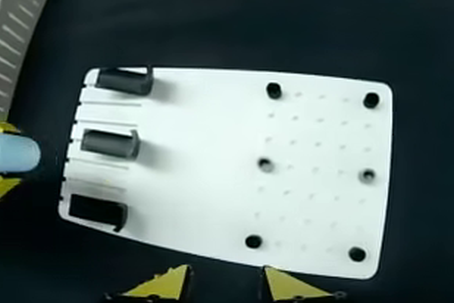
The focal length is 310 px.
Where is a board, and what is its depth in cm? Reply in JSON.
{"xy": [316, 209], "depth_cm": 22.8}
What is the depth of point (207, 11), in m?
0.293
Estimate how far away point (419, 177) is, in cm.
21.8
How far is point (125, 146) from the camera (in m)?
0.248
